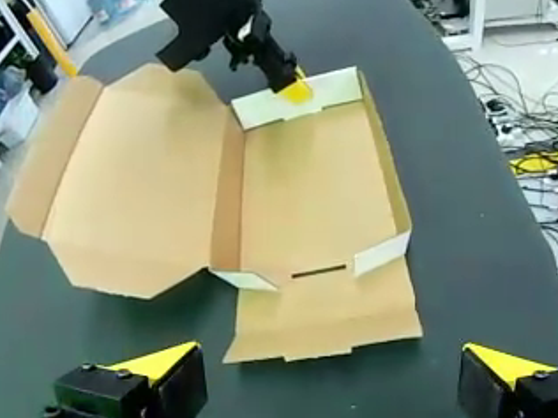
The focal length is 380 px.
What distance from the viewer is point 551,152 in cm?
103.0

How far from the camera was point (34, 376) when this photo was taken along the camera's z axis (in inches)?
12.64

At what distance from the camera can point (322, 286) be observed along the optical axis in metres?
0.283

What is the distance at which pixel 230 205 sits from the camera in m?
0.336

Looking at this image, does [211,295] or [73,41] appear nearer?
[211,295]

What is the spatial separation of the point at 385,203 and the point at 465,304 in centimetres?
10.8

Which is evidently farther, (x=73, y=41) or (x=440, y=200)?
(x=73, y=41)

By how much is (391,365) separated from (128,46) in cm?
75.3

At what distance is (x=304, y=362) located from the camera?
25.6cm

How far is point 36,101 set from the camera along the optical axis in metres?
2.813

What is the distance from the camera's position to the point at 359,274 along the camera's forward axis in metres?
0.278

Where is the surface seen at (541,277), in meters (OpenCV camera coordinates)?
(0.197, 0.053, 0.229)

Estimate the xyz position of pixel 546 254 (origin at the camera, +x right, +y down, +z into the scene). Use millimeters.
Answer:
(209, 36, 237)

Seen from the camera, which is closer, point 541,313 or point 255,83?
point 541,313

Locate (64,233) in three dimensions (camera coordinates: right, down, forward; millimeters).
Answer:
(-169, 18, 257)

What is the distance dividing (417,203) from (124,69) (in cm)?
58.0

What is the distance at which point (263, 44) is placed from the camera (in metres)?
0.311

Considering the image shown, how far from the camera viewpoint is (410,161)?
1.063ft

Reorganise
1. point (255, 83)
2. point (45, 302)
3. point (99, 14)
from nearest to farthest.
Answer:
point (45, 302), point (255, 83), point (99, 14)

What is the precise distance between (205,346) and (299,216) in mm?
137

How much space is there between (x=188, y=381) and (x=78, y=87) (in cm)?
32.0

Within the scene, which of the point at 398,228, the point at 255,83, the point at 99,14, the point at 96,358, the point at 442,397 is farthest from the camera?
the point at 99,14

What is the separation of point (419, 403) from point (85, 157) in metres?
0.326
